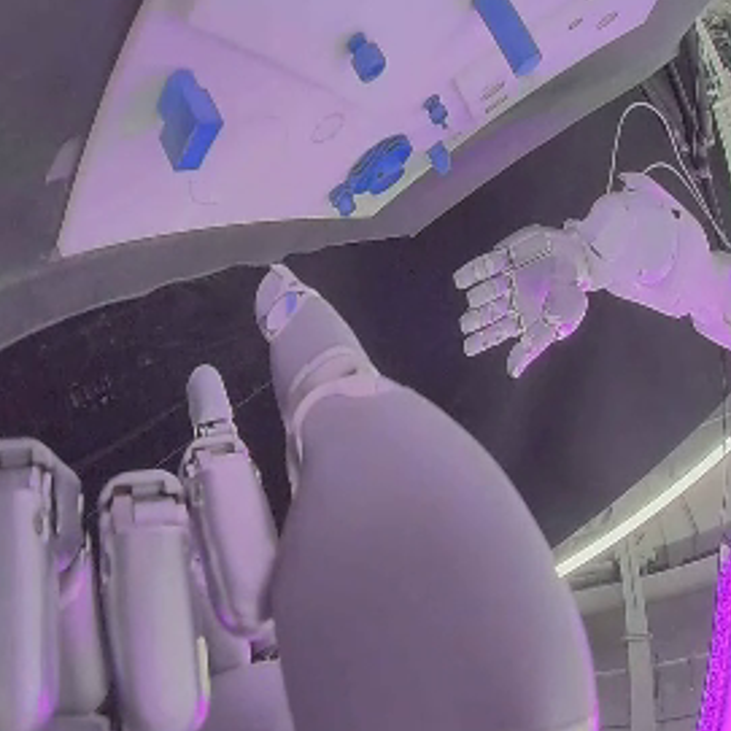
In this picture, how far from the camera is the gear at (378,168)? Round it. 30 cm
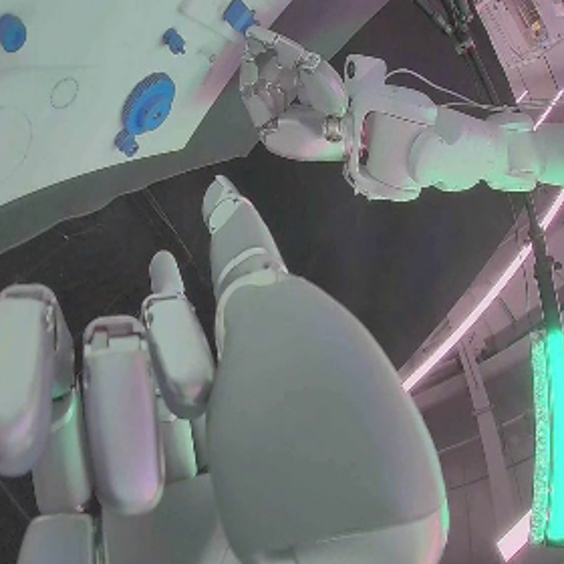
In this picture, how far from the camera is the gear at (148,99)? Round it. 22 cm
